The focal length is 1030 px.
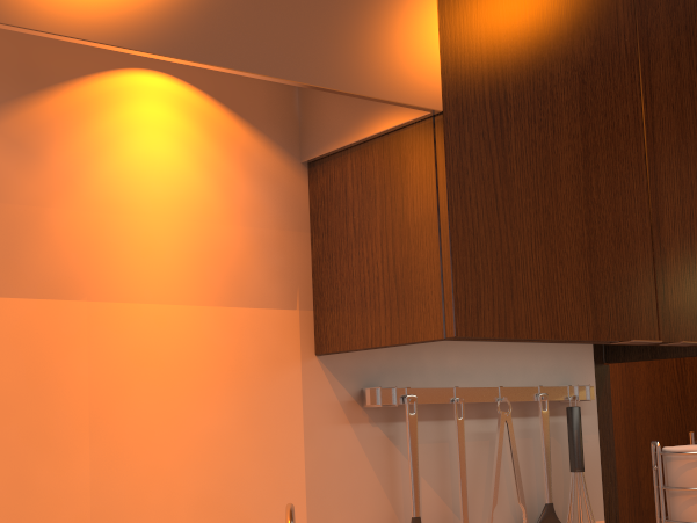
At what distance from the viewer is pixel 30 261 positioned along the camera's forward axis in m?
1.33

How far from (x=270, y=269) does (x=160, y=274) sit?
19 centimetres

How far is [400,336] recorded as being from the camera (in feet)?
4.73

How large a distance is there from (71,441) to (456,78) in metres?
0.71

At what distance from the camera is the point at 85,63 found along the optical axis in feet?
4.66

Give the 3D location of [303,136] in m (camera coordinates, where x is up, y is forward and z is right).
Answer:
(0.20, 1.63, -0.07)

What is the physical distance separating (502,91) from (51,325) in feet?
2.32

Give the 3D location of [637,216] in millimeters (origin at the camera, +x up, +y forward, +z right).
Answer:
(69, 1646, 448)

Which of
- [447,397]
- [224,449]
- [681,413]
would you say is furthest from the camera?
[681,413]

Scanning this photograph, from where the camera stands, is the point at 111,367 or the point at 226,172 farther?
the point at 226,172

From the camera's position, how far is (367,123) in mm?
1508

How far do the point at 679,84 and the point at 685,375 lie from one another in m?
1.98

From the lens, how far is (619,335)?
5.18ft

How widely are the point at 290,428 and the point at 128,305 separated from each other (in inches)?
12.7

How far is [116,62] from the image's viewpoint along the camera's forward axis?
4.76ft

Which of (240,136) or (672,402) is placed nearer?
(240,136)

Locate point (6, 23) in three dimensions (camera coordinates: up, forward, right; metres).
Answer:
(0.24, 1.03, -0.34)

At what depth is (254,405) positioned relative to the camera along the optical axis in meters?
1.51

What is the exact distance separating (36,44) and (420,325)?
644mm

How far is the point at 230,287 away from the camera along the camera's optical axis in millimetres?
1513

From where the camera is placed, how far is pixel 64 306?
1.34 meters

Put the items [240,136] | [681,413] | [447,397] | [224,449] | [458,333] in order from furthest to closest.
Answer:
[681,413]
[447,397]
[240,136]
[224,449]
[458,333]

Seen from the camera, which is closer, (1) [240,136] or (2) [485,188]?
(2) [485,188]
